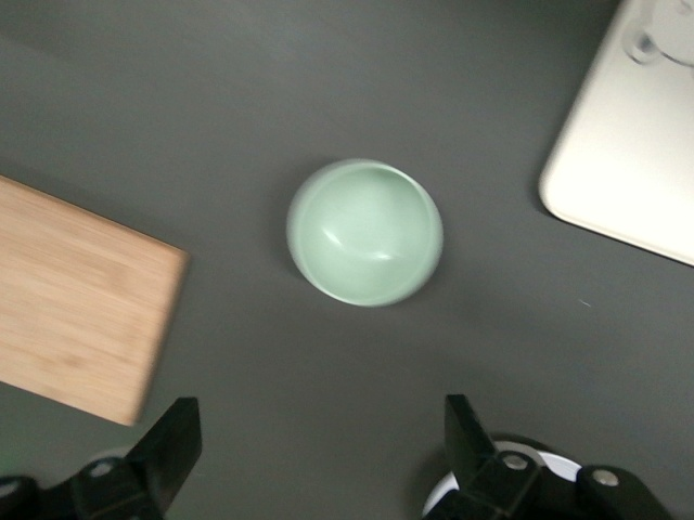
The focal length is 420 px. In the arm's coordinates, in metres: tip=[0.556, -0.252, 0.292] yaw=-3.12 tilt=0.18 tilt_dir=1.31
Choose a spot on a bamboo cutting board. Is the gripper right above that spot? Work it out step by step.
Bamboo cutting board: pixel (88, 284)
Where the gripper would land: (354, 252)
Error right in the image ≈ -0.293 m
Error up in the image ≈ -0.032 m
Image right, in the arm's axes = (cos(yaw), sin(yaw)) = (cos(-3.12), sin(-3.12)) = (-1.000, -0.022)
Image up, in the arm's axes = (-sin(yaw), cos(yaw)) = (0.022, -1.000)
Move = error right × image right + error up × image up = -0.293 × (-1.000, -0.022) + (-0.032) × (0.022, -1.000) = (0.292, 0.038) m
Goal = tip + move = (0.556, -0.252) + (0.292, 0.038) = (0.848, -0.214) m
Length of the move = √(0.292² + 0.038²) = 0.294 m
Lined up (within 0.02 m)? 0.294 ≥ 0.02, so no
